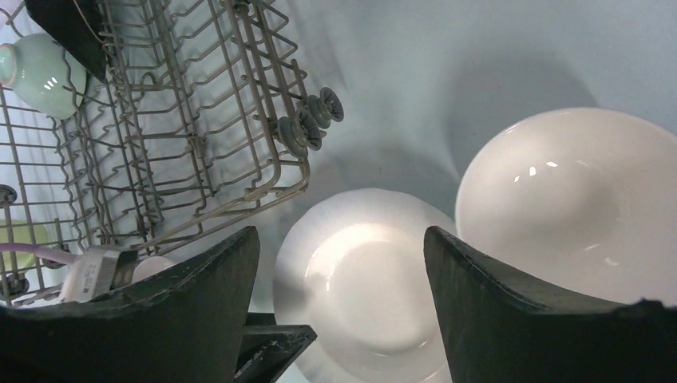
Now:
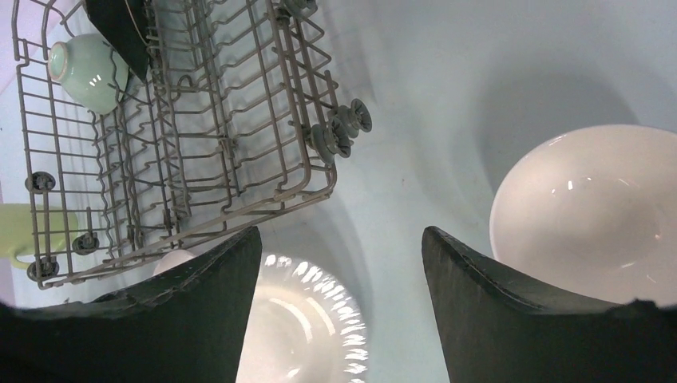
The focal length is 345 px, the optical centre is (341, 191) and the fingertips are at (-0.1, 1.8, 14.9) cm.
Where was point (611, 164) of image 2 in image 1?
[573, 148]
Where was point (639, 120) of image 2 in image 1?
[599, 104]
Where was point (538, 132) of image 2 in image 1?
[502, 116]
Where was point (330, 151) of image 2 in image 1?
[300, 144]
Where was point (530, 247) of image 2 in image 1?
[497, 233]
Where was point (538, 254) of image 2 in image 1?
[505, 240]
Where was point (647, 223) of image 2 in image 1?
[609, 205]
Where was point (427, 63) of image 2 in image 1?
[396, 47]
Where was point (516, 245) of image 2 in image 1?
[483, 231]
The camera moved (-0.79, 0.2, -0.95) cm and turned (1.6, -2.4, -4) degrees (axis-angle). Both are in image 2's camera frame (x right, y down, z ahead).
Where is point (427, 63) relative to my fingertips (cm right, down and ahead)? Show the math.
In image 1: (396, 47)
Lens distortion: small
With the camera's turn undone = (396, 47) rotated by (-1.6, 2.4, 4) degrees = (420, 62)
Shift in x = 420 - 427 = -7 px, too small to triangulate
Estimated depth: about 29.3 cm
Right of the camera = (x - centre x) * depth / focal length = (427 - 341) * 29.3 / 345 = 7.3 cm
Down from the camera = (y - centre y) * depth / focal length = (63 - 191) * 29.3 / 345 = -10.9 cm
Offset = (right, down, depth) - fingertips = (7.3, -10.9, 29.3) - (-0.1, 1.8, 14.9) = (7.4, -12.7, 14.4) cm
Is that point where the fingertips would close? no
